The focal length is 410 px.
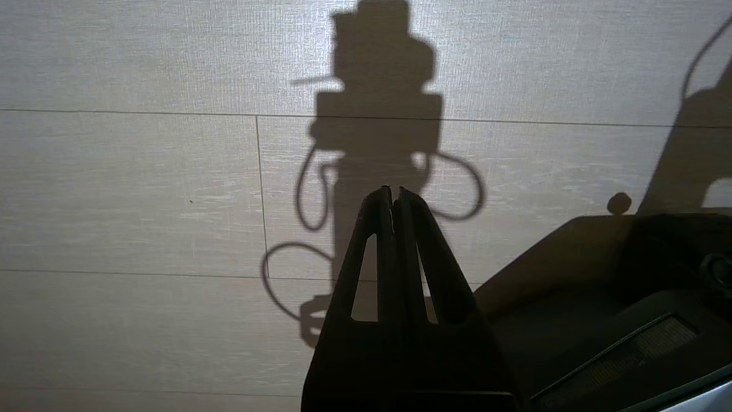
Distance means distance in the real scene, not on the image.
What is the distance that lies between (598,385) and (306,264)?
0.314m

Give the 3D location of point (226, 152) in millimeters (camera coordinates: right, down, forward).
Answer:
(-150, -57, 433)

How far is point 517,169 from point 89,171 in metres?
0.471

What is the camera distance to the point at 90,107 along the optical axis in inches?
16.34

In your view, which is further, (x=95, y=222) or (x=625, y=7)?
(x=95, y=222)

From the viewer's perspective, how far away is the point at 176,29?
388 mm

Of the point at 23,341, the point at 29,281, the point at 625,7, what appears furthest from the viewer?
the point at 23,341

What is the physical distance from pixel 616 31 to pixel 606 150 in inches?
4.61

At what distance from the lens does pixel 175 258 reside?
0.481m

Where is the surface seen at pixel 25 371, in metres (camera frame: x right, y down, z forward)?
(-0.489, 0.238, 0.557)

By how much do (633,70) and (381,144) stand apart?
25.7cm

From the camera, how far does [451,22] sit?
1.274 feet

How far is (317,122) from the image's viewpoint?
422mm

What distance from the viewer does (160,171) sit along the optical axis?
440 mm

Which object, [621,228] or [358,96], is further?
[621,228]

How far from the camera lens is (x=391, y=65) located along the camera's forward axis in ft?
1.321

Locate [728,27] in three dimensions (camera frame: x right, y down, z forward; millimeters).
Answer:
(341, -167, 392)

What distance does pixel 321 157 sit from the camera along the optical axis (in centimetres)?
43.6

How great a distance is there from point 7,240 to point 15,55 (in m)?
0.226

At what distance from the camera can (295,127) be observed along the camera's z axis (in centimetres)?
42.3

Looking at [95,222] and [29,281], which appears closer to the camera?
[95,222]

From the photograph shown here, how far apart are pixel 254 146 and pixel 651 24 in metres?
0.404

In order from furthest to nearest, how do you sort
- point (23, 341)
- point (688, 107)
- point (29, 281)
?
point (23, 341) > point (29, 281) > point (688, 107)
